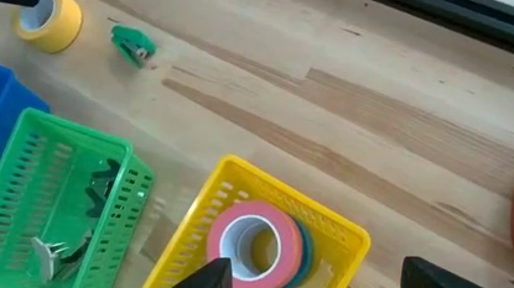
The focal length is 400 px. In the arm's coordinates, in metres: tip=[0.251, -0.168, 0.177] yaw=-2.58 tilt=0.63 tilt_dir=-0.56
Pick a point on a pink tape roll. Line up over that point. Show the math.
Pink tape roll: at (250, 216)
Spot straight below the gripper: (379, 282)
Offset right in the picture ≈ -0.075 m
Offset up in the picture ≈ 0.041 m
Picture right, in the arm's axes = (cos(yaw), sin(yaw)) = (cos(-2.58), sin(-2.58)) = (-0.846, -0.533)
Picture up, in the arm's axes = (-sin(yaw), cos(yaw)) = (0.533, -0.846)
Move = offset right × picture right + offset up × picture up = -0.075 × (-0.846, -0.533) + 0.041 × (0.533, -0.846) = (0.085, 0.005) m
New position = tip + move = (0.251, -0.168) + (0.085, 0.005) = (0.336, -0.163) m
Distance to move = √(0.085² + 0.005²) = 0.085 m
Lined up to begin with (within 0.02 m)? 0.085 ≥ 0.02, so no
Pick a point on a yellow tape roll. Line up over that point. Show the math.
Yellow tape roll: at (47, 24)
Spot straight below the gripper: (379, 282)
Offset right in the picture ≈ -0.288 m
Offset up in the picture ≈ 0.235 m
Picture right, in the arm's axes = (cos(yaw), sin(yaw)) = (cos(-2.58), sin(-2.58)) = (-0.846, -0.533)
Picture up, in the arm's axes = (-sin(yaw), cos(yaw)) = (0.533, -0.846)
Move = offset right × picture right + offset up × picture up = -0.288 × (-0.846, -0.533) + 0.235 × (0.533, -0.846) = (0.369, -0.045) m
New position = tip + move = (0.251, -0.168) + (0.369, -0.045) = (0.620, -0.213) m
Distance to move = √(0.369² + (-0.045)²) = 0.372 m
Lined up to begin with (within 0.02 m)? 0.372 ≥ 0.02, so no
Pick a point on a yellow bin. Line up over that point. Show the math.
Yellow bin: at (237, 183)
Spot straight below the gripper: (379, 282)
Offset right in the picture ≈ -0.093 m
Offset up in the picture ≈ 0.069 m
Picture right, in the arm's axes = (cos(yaw), sin(yaw)) = (cos(-2.58), sin(-2.58)) = (-0.846, -0.533)
Picture up, in the arm's axes = (-sin(yaw), cos(yaw)) = (0.533, -0.846)
Move = offset right × picture right + offset up × picture up = -0.093 × (-0.846, -0.533) + 0.069 × (0.533, -0.846) = (0.115, -0.009) m
New position = tip + move = (0.251, -0.168) + (0.115, -0.009) = (0.366, -0.177) m
Distance to move = √(0.115² + (-0.009)²) = 0.115 m
Lined up to begin with (within 0.02 m)? 0.115 ≥ 0.02, so no
